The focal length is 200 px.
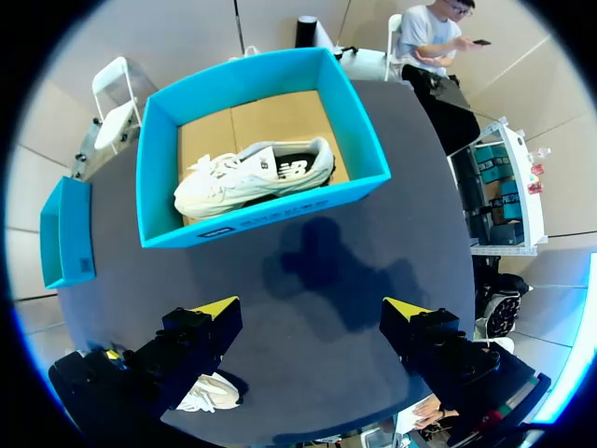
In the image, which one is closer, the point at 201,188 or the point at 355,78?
the point at 201,188

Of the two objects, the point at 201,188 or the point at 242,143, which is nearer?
the point at 201,188

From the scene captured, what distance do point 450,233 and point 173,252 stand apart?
0.650 m

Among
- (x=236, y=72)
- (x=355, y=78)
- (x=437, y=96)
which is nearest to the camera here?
(x=236, y=72)

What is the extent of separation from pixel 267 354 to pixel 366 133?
0.448 metres

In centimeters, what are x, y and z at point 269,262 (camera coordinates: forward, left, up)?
(36.0, 8.0, -6.2)

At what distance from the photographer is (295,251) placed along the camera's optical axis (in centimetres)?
36.7

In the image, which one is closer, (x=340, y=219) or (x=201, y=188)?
(x=201, y=188)

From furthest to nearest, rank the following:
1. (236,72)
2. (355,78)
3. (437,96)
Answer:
(355,78), (437,96), (236,72)

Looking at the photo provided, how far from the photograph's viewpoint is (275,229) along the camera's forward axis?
1.199 feet

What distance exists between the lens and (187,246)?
1.121 feet

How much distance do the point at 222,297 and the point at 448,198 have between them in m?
0.578

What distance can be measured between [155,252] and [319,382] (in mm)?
471

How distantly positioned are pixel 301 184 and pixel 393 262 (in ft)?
0.823

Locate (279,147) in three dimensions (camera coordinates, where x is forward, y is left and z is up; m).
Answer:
(0.290, 0.051, 0.131)

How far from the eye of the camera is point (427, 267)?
0.396 metres

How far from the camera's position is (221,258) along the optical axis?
0.350 meters

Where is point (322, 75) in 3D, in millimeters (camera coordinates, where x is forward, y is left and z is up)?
(323, -22, 328)

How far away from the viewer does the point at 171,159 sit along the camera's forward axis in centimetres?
32.0

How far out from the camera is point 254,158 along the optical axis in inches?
10.46

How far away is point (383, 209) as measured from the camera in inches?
15.45

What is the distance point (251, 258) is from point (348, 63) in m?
1.873

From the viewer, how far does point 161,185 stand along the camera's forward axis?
0.910ft
